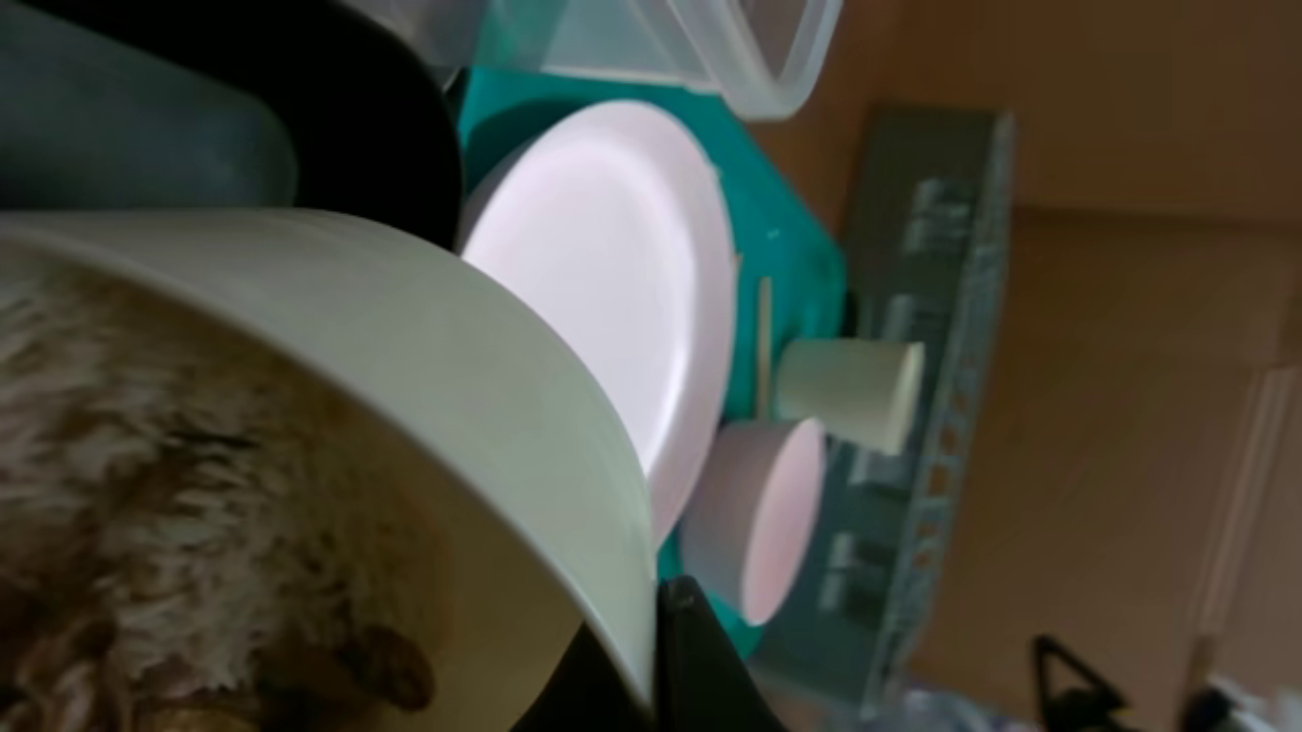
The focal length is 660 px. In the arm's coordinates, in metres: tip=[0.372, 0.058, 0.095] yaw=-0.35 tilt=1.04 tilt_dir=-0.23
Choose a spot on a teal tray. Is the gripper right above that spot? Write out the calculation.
Teal tray: pixel (517, 102)
Spot straight below the gripper: (247, 433)
Gap right in the image ≈ 0.095 m
Gap up in the image ≈ 0.070 m
Image right, in the arm's axes = (cos(yaw), sin(yaw)) = (cos(-0.35), sin(-0.35)) = (0.939, -0.343)
Image up, in the arm's axes = (-sin(yaw), cos(yaw)) = (0.343, 0.939)
Move = gap right * image right + gap up * image up = 0.095 * (0.939, -0.343) + 0.070 * (0.343, 0.939) = (0.113, 0.033) m
Target = tip + move = (0.372, 0.058) + (0.113, 0.033) = (0.485, 0.091) m
Length of the move = sqrt(0.113^2 + 0.033^2) = 0.118 m
Lined up (within 0.02 m)? 0.118 >= 0.02, so no
